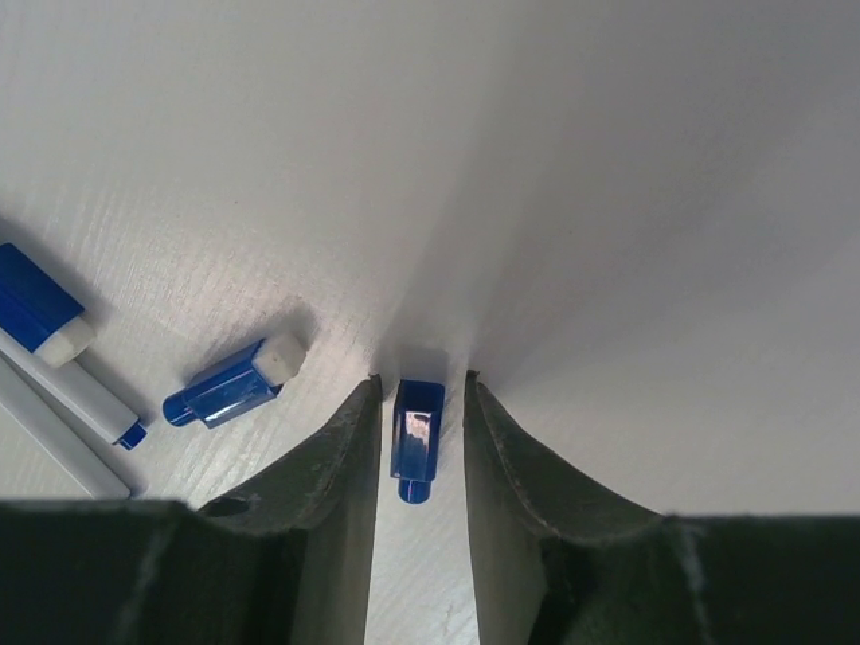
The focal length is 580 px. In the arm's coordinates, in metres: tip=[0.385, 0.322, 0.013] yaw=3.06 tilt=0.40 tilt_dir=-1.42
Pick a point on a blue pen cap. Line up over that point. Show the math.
Blue pen cap: pixel (417, 415)
Spot straight below the gripper: (422, 388)
Gap right in the picture ≈ 0.000 m
Gap up in the picture ≈ -0.003 m
Picture right, in the arm's axes = (cos(yaw), sin(yaw)) = (cos(3.06), sin(3.06)) = (-0.997, 0.082)
Picture up, in the arm's axes = (-sin(yaw), cos(yaw)) = (-0.082, -0.997)
Move = gap right × picture right + gap up × picture up = 0.000 × (-0.997, 0.082) + (-0.003) × (-0.082, -0.997) = (0.000, 0.003) m
New position = tip + move = (0.385, 0.322) + (0.000, 0.003) = (0.385, 0.325) m
Length of the move = √(0.000² + 0.003²) = 0.003 m
Lined up before the move (within 0.02 m)? 0.003 < 0.02, so yes
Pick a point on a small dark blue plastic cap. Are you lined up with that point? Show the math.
Small dark blue plastic cap: pixel (132, 437)
Spot straight below the gripper: (422, 388)
Gap right in the picture ≈ -0.080 m
Gap up in the picture ≈ -0.018 m
Picture right, in the arm's axes = (cos(yaw), sin(yaw)) = (cos(3.06), sin(3.06)) = (-0.997, 0.082)
Picture up, in the arm's axes = (-sin(yaw), cos(yaw)) = (-0.082, -0.997)
Move = gap right × picture right + gap up × picture up = -0.080 × (-0.997, 0.082) + (-0.018) × (-0.082, -0.997) = (0.081, 0.011) m
New position = tip + move = (0.385, 0.322) + (0.081, 0.011) = (0.466, 0.333) m
Length of the move = √(0.081² + 0.011²) = 0.082 m
Lined up (within 0.02 m)? 0.082 ≥ 0.02, so no
